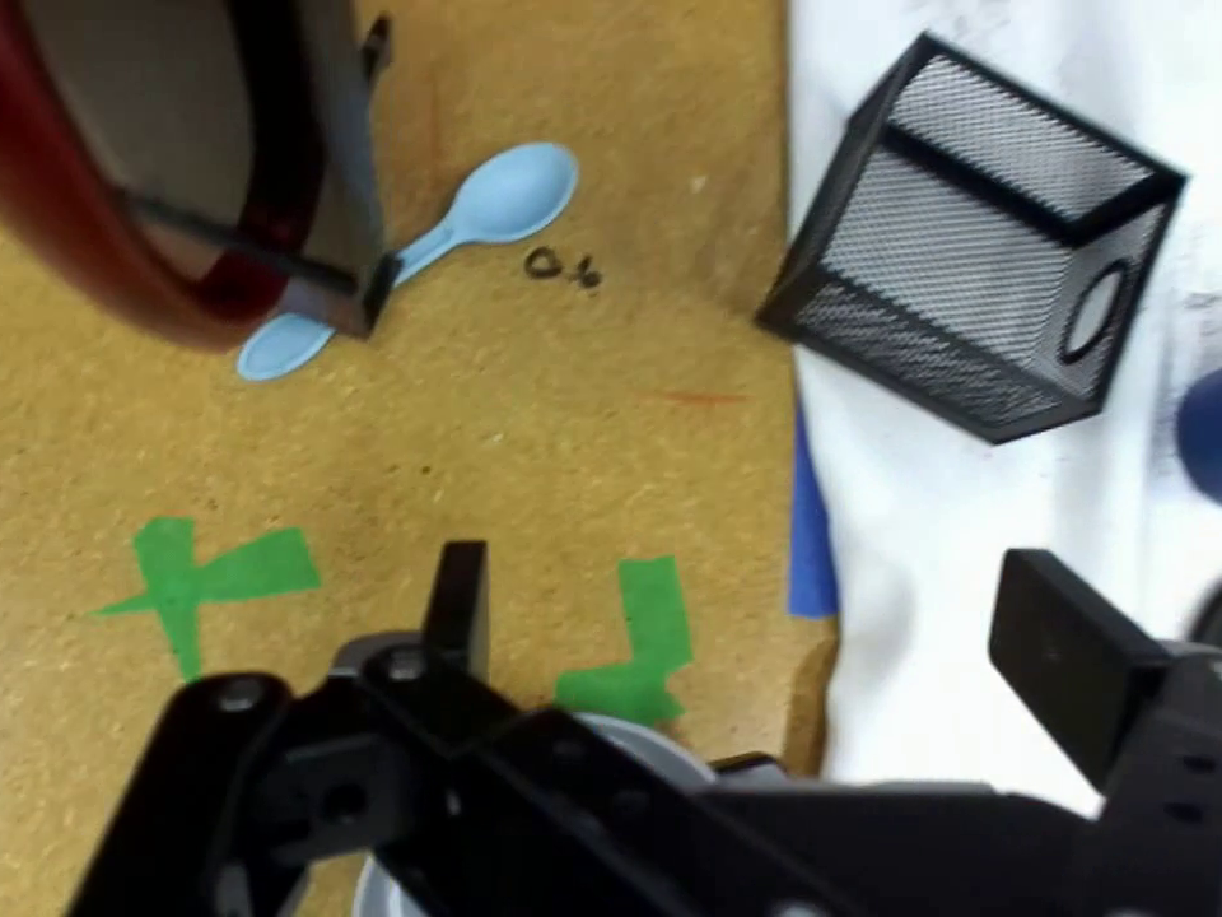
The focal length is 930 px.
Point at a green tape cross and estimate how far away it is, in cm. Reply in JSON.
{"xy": [620, 689], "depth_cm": 33.0}
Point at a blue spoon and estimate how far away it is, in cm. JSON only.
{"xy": [513, 195], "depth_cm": 34.3}
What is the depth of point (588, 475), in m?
0.339
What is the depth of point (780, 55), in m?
0.373
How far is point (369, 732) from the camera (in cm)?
11.0
